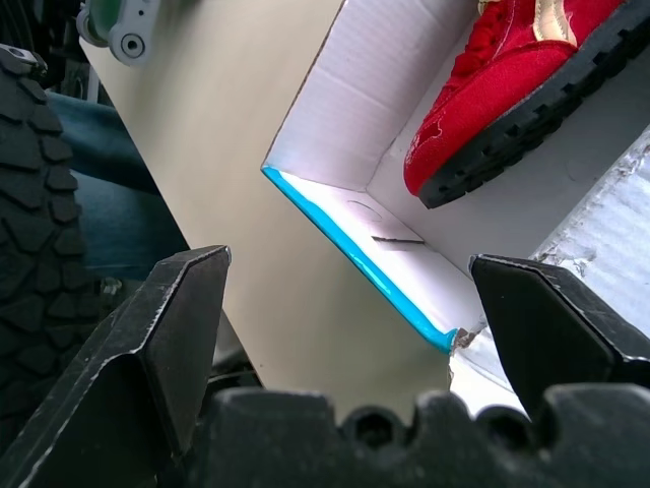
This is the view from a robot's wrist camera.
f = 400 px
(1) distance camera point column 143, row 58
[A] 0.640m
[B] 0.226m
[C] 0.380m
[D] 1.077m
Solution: [C]
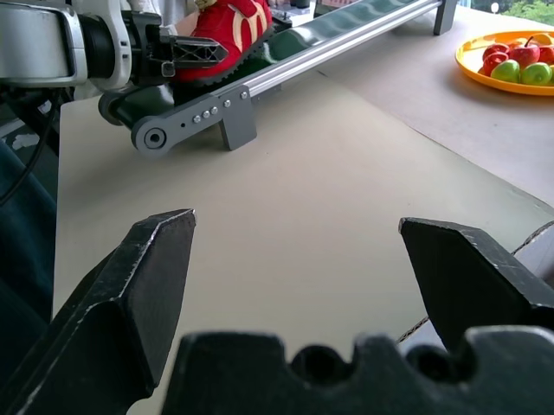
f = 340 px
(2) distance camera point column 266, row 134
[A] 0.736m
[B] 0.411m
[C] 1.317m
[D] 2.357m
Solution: [B]
